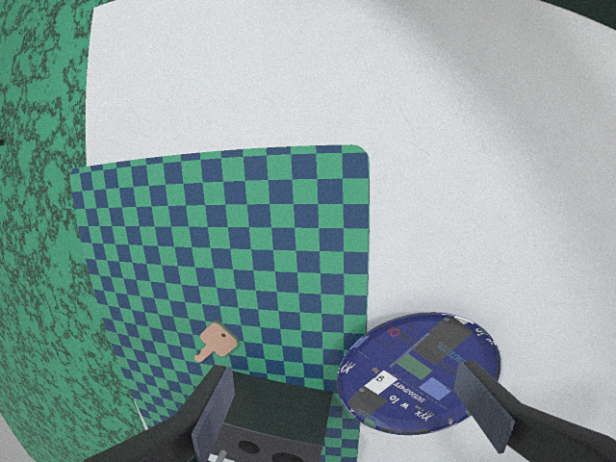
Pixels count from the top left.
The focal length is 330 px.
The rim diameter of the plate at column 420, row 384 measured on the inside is 0.130 m.
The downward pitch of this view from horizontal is 70°.
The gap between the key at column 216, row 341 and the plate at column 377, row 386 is 0.085 m.
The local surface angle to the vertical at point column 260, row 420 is 0°.
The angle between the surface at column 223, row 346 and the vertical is 90°.
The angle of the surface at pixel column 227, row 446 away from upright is 89°.
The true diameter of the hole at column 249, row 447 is 0.018 m.
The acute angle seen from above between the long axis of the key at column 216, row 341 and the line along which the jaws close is 46°.
